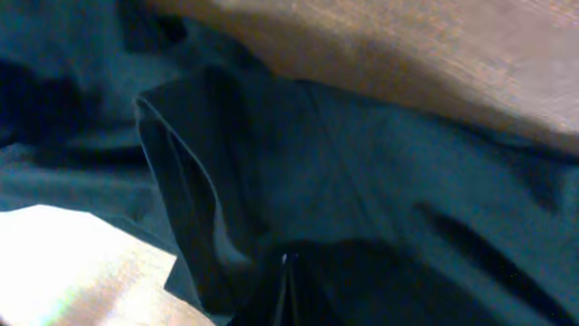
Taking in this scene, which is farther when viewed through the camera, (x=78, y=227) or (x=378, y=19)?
(x=78, y=227)

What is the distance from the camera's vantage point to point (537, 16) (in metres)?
0.127

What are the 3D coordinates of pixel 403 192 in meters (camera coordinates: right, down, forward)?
(0.054, 0.014, 0.137)

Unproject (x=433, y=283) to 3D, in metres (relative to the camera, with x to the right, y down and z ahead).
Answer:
(0.070, 0.058, 0.139)

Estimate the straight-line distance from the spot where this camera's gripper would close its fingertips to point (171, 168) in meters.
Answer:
0.063

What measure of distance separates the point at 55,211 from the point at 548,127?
1.114ft

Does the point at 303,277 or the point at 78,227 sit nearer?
the point at 303,277

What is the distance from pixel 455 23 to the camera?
135 mm

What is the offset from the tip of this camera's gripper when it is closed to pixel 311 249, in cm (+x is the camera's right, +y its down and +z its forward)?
(1.3, 1.1, 5.9)

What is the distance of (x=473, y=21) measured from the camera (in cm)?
13.3

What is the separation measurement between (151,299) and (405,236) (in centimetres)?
21.1

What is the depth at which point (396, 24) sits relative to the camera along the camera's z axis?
0.465ft

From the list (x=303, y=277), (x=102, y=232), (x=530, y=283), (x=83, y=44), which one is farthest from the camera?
(x=102, y=232)

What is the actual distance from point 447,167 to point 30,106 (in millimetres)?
224

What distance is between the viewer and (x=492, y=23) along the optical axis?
0.132 meters

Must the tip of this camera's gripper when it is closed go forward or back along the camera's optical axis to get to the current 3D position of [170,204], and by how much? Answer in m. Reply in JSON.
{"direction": "forward", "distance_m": 0.026}

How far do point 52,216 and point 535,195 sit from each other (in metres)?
0.330

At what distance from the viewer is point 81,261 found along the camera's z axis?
0.252 metres

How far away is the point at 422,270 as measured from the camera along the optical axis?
14.1 cm

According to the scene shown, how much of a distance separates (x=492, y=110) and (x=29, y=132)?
0.248 metres

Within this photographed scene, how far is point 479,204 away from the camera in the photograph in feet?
0.418

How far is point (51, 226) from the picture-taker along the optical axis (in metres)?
0.251

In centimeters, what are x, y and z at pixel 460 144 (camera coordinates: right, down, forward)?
(7.3, -0.7, 12.2)

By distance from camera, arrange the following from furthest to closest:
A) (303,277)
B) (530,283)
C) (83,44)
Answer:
(83,44) → (530,283) → (303,277)

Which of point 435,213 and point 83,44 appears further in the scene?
point 83,44

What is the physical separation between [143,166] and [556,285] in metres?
0.202

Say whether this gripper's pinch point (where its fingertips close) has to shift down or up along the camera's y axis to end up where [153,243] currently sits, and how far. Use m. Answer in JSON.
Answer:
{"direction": "down", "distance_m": 0.023}
